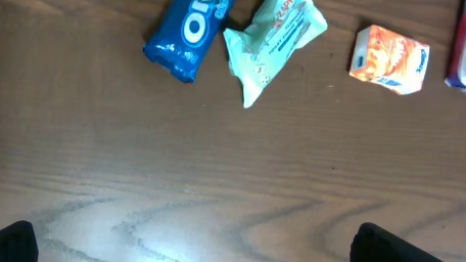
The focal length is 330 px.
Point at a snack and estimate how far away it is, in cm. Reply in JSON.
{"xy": [288, 22], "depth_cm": 31.3}
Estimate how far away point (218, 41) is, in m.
0.352
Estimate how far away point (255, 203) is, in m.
0.357
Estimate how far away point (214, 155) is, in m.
0.351
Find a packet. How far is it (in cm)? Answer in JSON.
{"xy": [390, 56], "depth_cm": 34.4}
